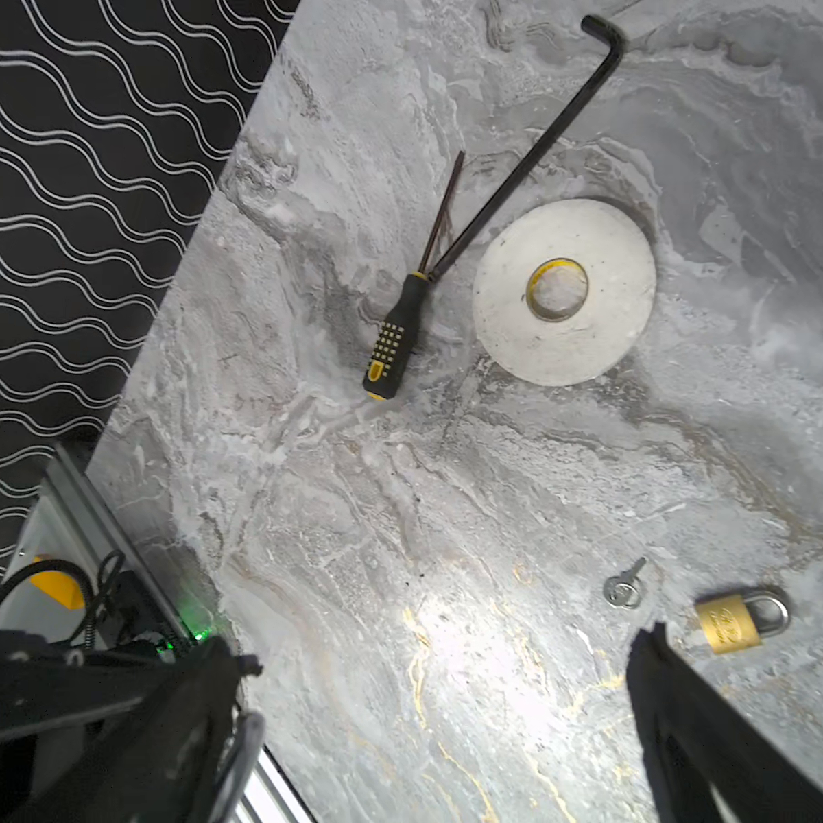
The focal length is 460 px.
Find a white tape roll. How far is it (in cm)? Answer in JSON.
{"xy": [564, 289], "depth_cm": 31.4}
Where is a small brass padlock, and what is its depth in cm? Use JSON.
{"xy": [734, 619], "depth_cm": 24.3}
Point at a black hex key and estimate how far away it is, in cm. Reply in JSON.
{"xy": [538, 151], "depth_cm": 32.9}
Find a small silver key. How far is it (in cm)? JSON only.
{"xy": [625, 588], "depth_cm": 27.5}
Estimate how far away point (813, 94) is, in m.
0.264
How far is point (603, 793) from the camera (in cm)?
27.0
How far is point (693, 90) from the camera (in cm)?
29.3
